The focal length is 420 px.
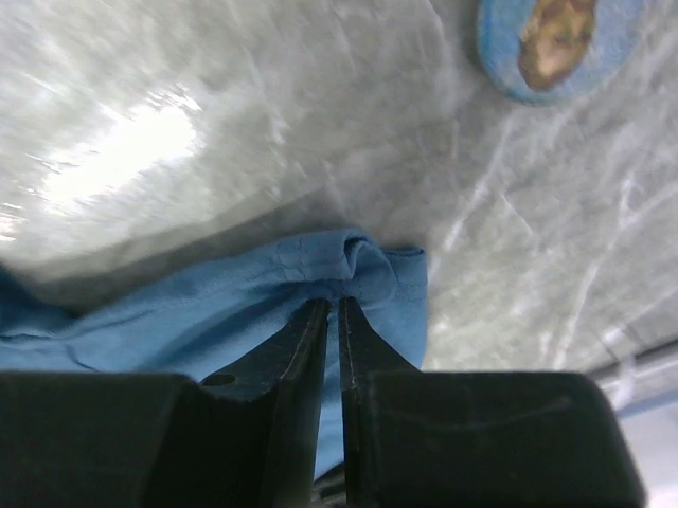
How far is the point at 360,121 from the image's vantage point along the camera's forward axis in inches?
4.34

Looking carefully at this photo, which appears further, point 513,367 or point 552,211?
point 513,367

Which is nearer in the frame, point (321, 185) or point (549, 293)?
point (321, 185)

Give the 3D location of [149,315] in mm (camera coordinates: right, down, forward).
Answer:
(-66, 22, 139)

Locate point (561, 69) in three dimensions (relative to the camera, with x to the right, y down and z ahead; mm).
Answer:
(52, -45, 101)

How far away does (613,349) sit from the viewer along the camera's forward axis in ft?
0.786

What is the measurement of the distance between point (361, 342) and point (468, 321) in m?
0.106

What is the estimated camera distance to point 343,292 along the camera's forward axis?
0.470 feet

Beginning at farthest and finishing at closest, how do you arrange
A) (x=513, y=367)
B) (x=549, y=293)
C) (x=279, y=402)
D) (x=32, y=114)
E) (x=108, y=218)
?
(x=513, y=367) → (x=549, y=293) → (x=108, y=218) → (x=32, y=114) → (x=279, y=402)

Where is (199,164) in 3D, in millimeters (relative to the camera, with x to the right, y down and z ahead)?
(-39, -23, 111)

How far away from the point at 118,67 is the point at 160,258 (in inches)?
2.33

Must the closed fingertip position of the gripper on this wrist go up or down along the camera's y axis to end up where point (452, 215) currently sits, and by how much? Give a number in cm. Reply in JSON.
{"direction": "up", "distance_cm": 3.1}

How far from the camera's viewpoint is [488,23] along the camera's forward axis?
92mm

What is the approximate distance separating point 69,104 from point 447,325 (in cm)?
15.8

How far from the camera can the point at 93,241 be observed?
0.399 feet

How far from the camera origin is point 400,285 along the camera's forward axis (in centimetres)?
15.3

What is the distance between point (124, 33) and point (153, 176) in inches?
1.40

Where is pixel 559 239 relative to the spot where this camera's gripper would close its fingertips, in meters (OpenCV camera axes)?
(0.087, -0.023, 0.011)

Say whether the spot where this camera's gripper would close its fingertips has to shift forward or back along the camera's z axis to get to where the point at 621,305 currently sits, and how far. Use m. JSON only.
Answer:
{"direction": "forward", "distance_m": 0.056}

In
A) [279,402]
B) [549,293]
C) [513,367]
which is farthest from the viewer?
[513,367]

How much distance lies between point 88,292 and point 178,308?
0.095 feet

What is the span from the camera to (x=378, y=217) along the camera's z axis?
0.135 m

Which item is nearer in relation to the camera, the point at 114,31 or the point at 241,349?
the point at 114,31

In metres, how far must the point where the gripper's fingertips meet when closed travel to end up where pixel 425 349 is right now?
0.073

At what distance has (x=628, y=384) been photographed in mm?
284

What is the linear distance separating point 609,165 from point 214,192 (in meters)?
0.127

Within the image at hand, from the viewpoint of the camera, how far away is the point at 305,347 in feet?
0.334
